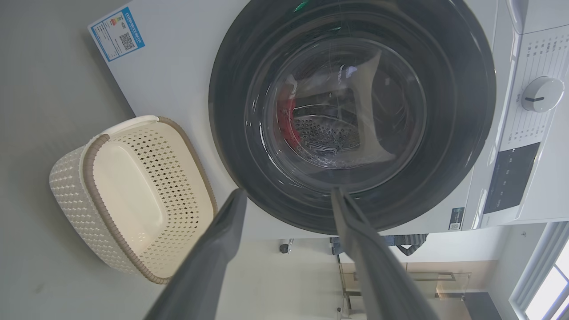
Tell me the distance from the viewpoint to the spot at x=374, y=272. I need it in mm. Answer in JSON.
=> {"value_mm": 61}
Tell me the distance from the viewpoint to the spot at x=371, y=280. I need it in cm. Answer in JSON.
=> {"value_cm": 6.0}
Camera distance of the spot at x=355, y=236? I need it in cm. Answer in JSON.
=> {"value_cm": 7.3}
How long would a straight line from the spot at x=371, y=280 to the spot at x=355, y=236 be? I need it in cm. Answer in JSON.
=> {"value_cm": 1.5}
